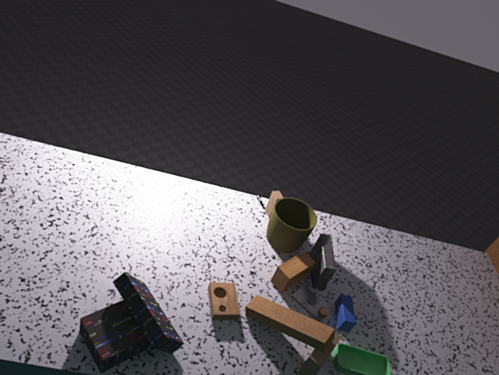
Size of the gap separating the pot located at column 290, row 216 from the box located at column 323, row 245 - 22 mm
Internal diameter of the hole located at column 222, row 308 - 17 mm
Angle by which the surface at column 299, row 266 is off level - 1 deg
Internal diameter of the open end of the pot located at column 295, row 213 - 114 mm
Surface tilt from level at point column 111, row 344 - 0 deg
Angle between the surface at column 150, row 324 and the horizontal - 37 deg
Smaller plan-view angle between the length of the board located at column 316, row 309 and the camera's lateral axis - 42 deg
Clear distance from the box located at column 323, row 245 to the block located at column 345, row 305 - 41 mm
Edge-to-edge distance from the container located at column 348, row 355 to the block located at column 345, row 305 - 48 mm
